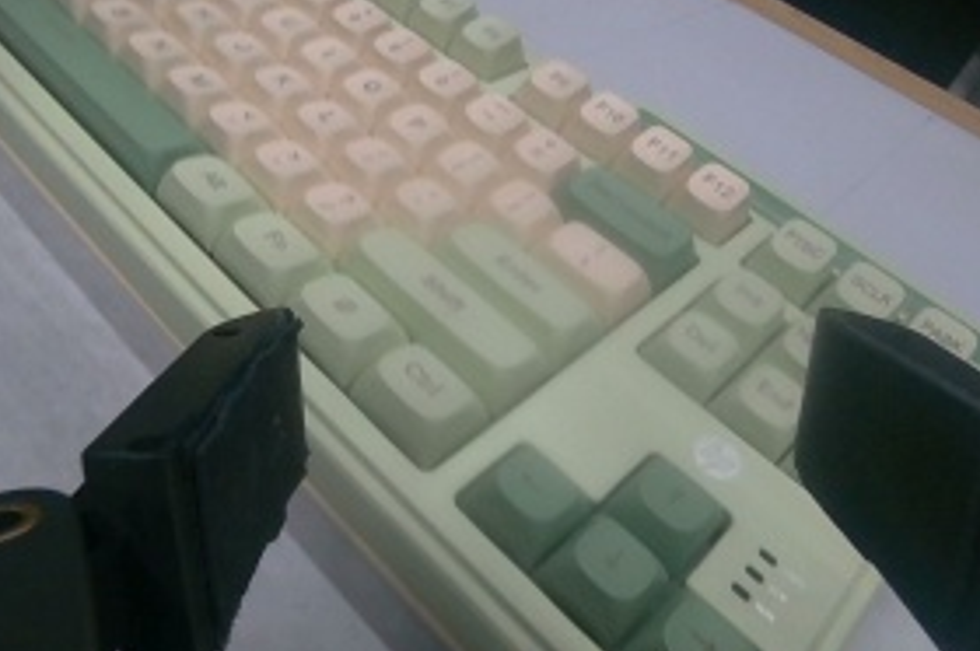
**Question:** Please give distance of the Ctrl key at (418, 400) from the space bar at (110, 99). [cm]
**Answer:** about 11.2 cm

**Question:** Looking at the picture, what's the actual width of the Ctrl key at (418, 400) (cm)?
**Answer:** about 2.2 cm

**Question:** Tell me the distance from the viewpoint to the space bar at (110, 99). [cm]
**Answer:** about 18.2 cm

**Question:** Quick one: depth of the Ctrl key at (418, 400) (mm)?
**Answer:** about 143 mm

